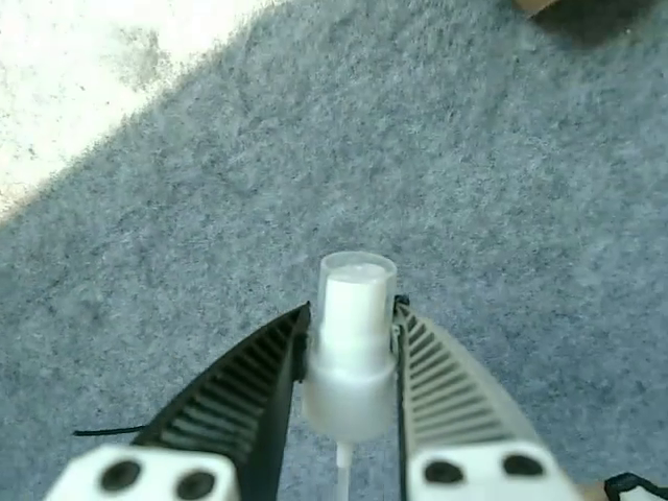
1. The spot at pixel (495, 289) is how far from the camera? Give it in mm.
194 mm
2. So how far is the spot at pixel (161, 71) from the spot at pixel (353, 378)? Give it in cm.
14.3 cm
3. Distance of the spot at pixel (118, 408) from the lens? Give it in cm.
24.3 cm
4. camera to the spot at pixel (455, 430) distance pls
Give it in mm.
86 mm
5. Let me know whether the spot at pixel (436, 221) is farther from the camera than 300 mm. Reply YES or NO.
NO
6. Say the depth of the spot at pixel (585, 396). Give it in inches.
8.0 in
